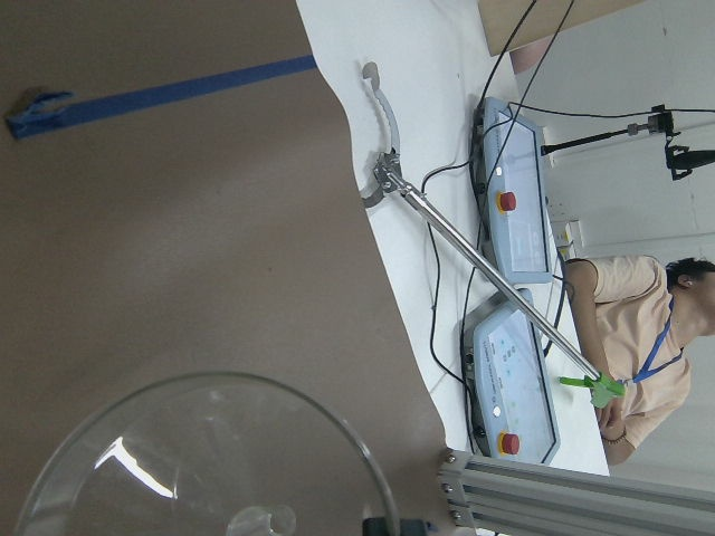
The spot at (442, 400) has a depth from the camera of 68.9 cm.
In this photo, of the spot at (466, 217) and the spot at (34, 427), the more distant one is the spot at (466, 217).
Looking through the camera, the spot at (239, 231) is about 32.9 cm away.
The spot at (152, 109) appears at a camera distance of 29.0 cm.
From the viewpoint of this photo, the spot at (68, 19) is 25.9 cm away.
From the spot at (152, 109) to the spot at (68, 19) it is 5.7 cm.
